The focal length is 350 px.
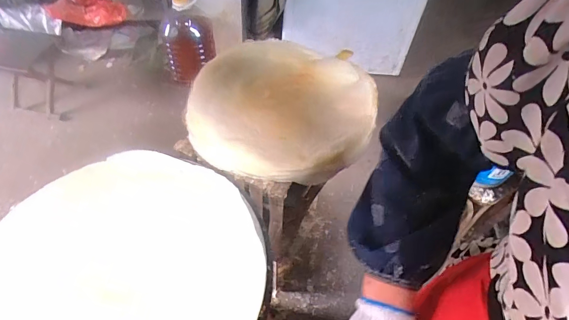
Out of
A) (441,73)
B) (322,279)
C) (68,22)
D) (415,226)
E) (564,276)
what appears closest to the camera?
(564,276)

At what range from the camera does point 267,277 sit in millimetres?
479

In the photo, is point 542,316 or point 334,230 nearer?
point 542,316

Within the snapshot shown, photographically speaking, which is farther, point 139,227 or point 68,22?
point 68,22

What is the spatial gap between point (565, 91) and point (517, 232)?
0.319 feet

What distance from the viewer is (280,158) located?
0.655 m

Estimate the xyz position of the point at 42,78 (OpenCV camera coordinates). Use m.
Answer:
(-1.356, -0.458, 1.976)

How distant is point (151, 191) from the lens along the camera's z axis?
544mm

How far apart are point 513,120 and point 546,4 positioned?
0.072 m

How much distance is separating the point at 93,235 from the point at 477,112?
0.510 m

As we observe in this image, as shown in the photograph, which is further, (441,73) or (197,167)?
(197,167)

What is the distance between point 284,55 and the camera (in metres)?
0.834

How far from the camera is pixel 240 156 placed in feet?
2.145

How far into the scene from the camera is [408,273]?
0.391 m

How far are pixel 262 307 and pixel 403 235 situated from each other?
0.660 ft

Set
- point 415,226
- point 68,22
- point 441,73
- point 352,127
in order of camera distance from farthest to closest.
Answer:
point 68,22 → point 352,127 → point 415,226 → point 441,73

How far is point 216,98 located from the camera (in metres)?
0.743

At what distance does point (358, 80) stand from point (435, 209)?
0.449 metres

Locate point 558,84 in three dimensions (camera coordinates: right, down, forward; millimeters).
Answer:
(157, -44, 203)

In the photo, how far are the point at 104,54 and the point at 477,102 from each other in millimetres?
2368

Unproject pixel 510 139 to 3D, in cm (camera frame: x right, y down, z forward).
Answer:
(15.7, -1.4, 24.5)

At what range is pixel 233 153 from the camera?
0.658m

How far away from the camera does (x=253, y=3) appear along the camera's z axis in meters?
1.700
